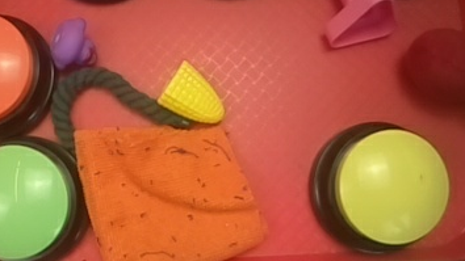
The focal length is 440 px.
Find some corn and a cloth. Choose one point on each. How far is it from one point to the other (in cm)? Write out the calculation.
Corn: at (191, 93), depth ≈ 27.2 cm
Cloth: at (167, 202), depth ≈ 27.1 cm
Offset across the image ≈ 7.0 cm
Depth offset = 27.2 - 27.1 = 0.1 cm
Distance = √(offset across the image² + depth offset²) = √(7.0² + 0.1²) = 7.0 cm
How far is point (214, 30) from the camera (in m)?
0.30
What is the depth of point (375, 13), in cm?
28.5
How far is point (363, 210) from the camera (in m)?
0.26
